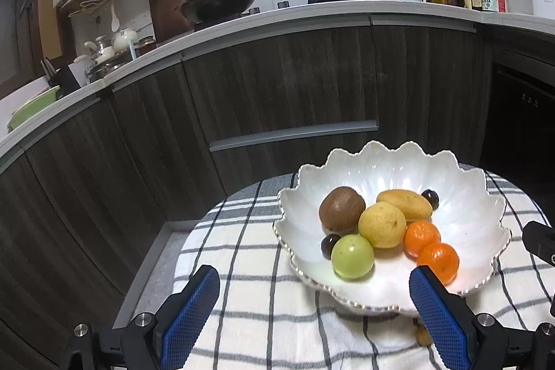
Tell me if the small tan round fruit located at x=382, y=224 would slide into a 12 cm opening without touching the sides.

Yes.

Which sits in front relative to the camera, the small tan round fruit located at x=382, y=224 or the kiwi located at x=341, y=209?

The small tan round fruit.

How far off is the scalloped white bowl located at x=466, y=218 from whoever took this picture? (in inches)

Roughly 12 in.

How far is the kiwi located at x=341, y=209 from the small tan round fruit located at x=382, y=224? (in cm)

Roughly 6 cm.

